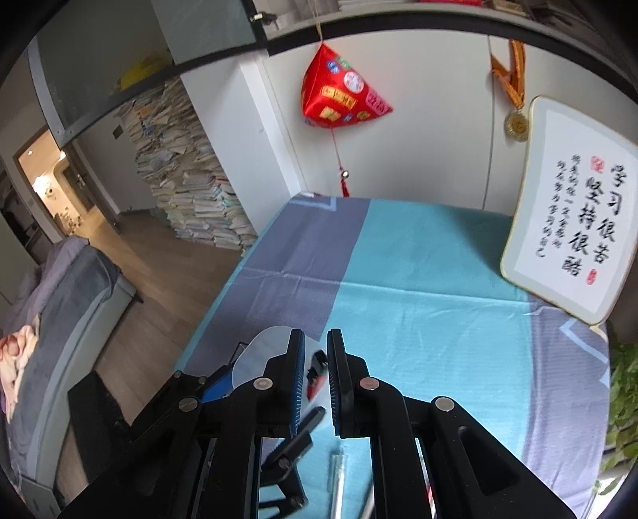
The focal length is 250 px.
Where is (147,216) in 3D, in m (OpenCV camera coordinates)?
(-1.823, -0.605, 2.136)

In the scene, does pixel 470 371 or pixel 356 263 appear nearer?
pixel 470 371

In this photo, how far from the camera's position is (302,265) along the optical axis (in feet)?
1.172

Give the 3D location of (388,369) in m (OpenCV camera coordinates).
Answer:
(0.073, 0.099, 0.234)

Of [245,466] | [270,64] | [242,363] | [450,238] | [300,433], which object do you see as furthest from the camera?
[270,64]

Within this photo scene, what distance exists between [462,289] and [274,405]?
0.901 feet

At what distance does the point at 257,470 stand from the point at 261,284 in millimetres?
316

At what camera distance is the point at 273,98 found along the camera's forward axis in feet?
1.711

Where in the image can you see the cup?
[263, 347]

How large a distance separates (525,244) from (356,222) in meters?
0.261

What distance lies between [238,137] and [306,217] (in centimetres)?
38.8

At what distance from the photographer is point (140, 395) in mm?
819

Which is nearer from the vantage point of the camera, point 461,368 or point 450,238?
point 461,368

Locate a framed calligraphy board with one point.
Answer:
[570,240]

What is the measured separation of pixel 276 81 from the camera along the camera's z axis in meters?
0.477

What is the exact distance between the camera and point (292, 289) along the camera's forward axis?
0.333 meters

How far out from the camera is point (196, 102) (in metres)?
0.531

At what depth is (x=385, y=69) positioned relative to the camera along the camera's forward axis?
14.49 inches

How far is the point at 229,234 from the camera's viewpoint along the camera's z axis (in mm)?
1212
